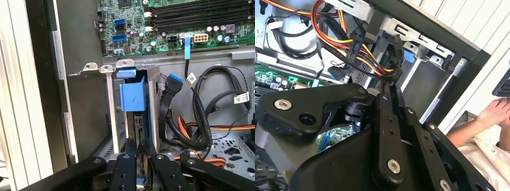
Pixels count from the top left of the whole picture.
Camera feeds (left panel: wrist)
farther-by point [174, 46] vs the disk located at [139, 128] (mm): 106
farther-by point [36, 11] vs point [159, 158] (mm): 46
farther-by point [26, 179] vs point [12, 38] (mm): 57
